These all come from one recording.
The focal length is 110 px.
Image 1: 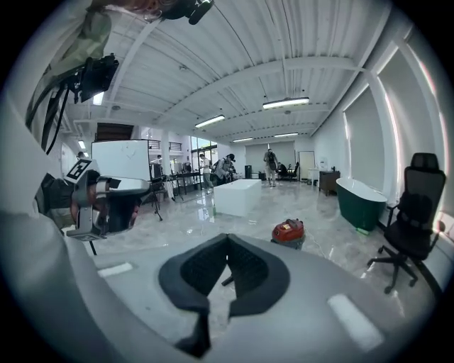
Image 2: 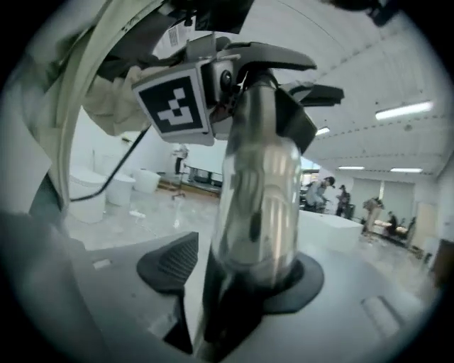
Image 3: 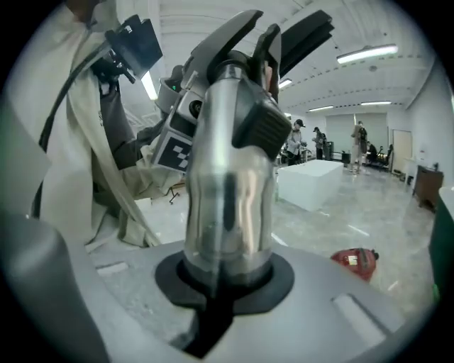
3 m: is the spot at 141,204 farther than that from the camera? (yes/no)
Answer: no
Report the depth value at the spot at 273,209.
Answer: 1.587 m
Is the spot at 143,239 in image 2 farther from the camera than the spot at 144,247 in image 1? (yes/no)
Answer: no
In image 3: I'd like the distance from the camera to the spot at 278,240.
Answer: 1.010 m
